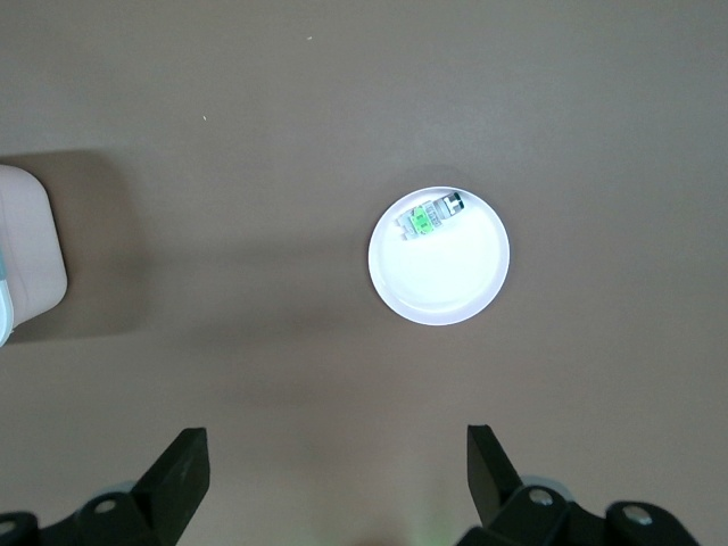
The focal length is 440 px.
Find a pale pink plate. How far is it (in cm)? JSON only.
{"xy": [444, 283], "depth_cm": 59.9}
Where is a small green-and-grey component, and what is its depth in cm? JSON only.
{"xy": [429, 215], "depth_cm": 55.3}
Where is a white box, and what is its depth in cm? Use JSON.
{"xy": [27, 257], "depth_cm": 52.3}
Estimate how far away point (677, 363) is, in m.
0.615
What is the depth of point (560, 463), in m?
0.653
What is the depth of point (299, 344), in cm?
62.5
